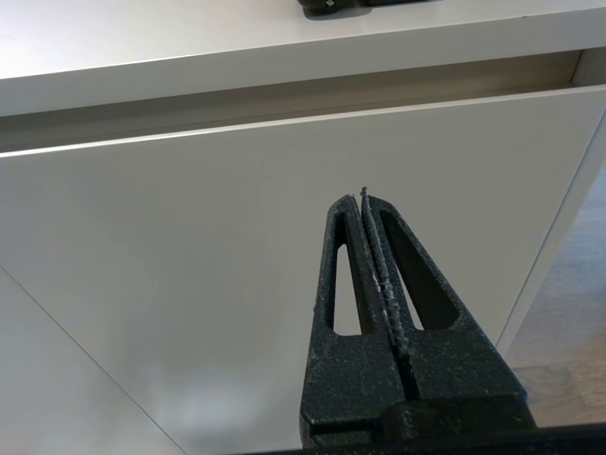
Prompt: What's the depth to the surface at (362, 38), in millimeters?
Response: roughly 227 millimeters

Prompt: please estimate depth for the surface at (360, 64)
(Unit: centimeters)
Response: roughly 23.5 centimeters

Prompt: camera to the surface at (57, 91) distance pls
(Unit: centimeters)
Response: roughly 24.0 centimeters

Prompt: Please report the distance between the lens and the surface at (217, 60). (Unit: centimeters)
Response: roughly 22.8 centimeters

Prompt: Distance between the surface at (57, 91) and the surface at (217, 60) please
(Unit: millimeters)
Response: roughly 99 millimeters

